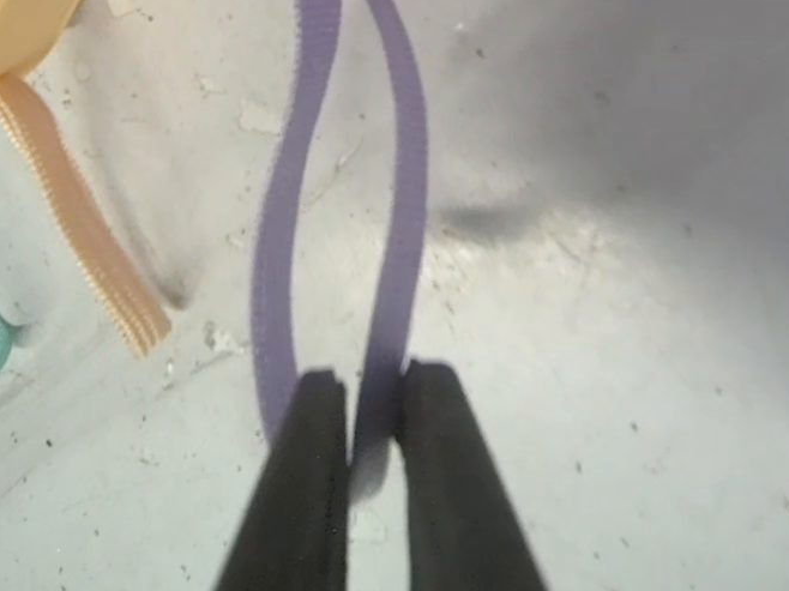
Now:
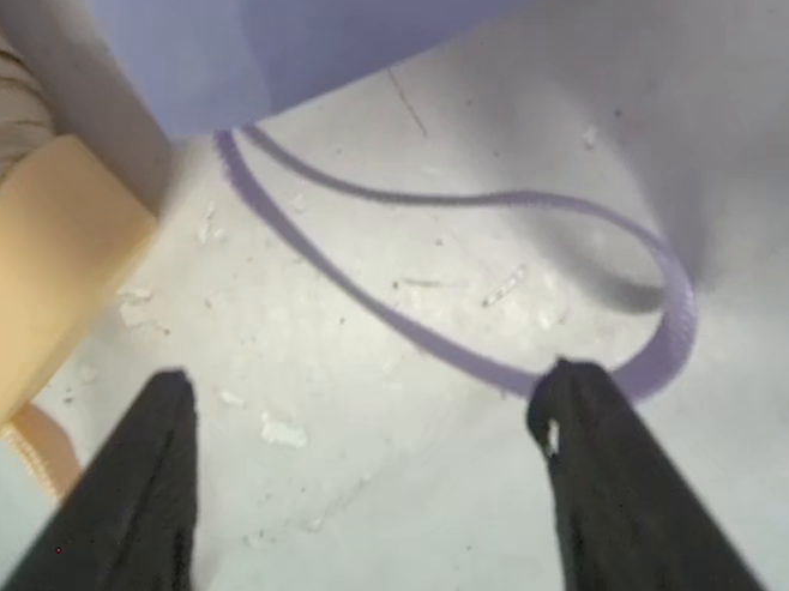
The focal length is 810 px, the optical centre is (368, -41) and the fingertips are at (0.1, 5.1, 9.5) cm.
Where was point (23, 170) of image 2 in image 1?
out of view
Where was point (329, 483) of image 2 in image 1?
[305, 172]
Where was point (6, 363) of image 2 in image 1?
out of view
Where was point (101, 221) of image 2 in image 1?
out of view
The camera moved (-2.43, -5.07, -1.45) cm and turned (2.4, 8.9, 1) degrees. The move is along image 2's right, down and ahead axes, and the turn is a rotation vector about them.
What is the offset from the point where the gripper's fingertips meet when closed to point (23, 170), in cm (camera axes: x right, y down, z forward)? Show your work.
In image 1: out of view, so can't triangulate
Depth by eye ≈ 13.4 cm
Right of the camera ≈ -5.7 cm
Down from the camera ≈ 3.3 cm
From the fingertips = (right, down, depth) - fingertips = (-5.7, 3.3, 13.4) - (0.1, 5.1, 9.5) = (-5.8, -1.8, 3.9) cm
Between the fingers? no
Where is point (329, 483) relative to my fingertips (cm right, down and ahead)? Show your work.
In image 1: (305, 172)
Lens distortion: small
Without the rotation = (305, 172) rotated by (-2.4, -8.9, -1) degrees = (178, 217)
Disparity in y = 217 - 483 = -266 px
Pixels from centre = 217 - (-41) = 258 px
Depth = (focal length · move down - pixels from centre · move ahead) / disparity = (810 · (-5.07) - 258 · (-1.45)) / (-266) = (-4106.7 - (-374.1)) / (-266) = -3732.6 / (-266) = 14.0 cm
Right of the camera ≈ -0.7 cm
Down from the camera ≈ 8.4 cm
From the fingertips = (right, down, depth) - fingertips = (-0.7, 8.4, 14.0) - (0.1, 5.1, 9.5) = (-0.8, 3.3, 4.5) cm
Between the fingers? no
